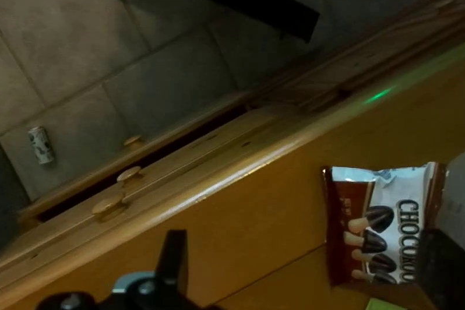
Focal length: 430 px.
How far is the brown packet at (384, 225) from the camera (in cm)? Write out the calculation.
Actual size ≈ 8.6 cm
Opposite edges: (382, 170), (387, 283)
Size in the image = sqrt((387 - 382)^2 + (283 - 170)^2) = 113 px
Depth = focal length * actual size / size in the image = 430 * 8.6 / 113 = 32.7 cm
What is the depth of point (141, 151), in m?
0.844
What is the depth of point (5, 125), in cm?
113.7
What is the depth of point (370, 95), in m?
0.321
